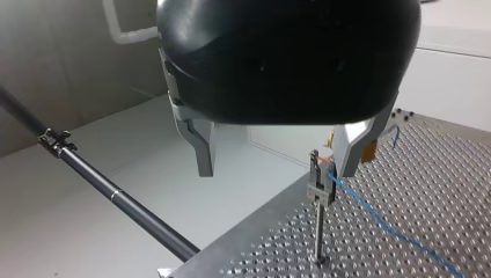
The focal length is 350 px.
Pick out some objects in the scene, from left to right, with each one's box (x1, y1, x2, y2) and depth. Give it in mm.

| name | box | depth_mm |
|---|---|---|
| metal clamp stand | [0, 86, 200, 262] | 816 |
| black metal pole | [0, 85, 46, 137] | 726 |
| black pole clamp | [37, 127, 78, 159] | 809 |
| black metal pole | [58, 147, 200, 262] | 544 |
| white pipe | [103, 0, 157, 44] | 1793 |
| metal clamp stand | [307, 149, 337, 266] | 405 |
| blue wire | [328, 171, 466, 278] | 524 |

